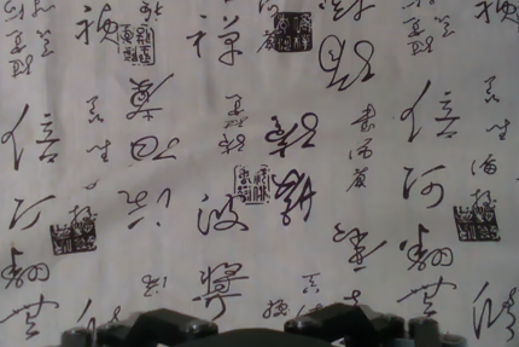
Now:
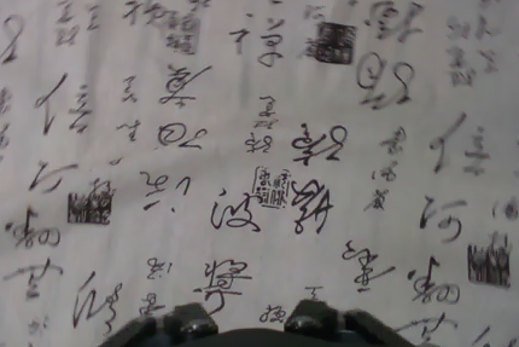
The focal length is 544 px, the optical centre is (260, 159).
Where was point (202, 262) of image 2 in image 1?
[196, 271]
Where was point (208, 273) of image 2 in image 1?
[204, 280]
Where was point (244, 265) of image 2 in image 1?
[238, 266]
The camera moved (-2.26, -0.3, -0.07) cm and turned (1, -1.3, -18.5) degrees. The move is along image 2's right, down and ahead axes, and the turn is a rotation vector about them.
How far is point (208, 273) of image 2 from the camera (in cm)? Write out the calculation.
In image 1: (204, 280)
Lens distortion: small
Without the rotation = (204, 280) rotated by (-1, 1.3, 18.5) degrees = (179, 267)
Shift in x = 179 - 208 = -29 px
Pixels from centre = 179 - 260 = -81 px
Depth = (focal length × move right - pixels from centre × move ahead) / shift = (544 × (-2.26) - (-81) × (-0.07)) / (-29) = (-1229.44 - 5.67) / (-29) = -1235.11 / (-29) = 42.6 cm
